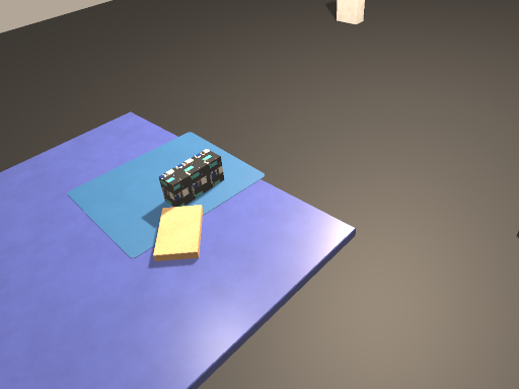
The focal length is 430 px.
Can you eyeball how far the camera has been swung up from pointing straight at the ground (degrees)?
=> 51°
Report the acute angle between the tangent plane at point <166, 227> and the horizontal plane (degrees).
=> 0°
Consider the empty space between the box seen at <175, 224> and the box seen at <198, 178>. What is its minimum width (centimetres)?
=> 1.0cm
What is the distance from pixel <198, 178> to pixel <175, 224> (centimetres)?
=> 14.9cm
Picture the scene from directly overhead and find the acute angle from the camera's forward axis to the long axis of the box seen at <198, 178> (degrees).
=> 47°
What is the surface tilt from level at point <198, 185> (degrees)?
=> 90°
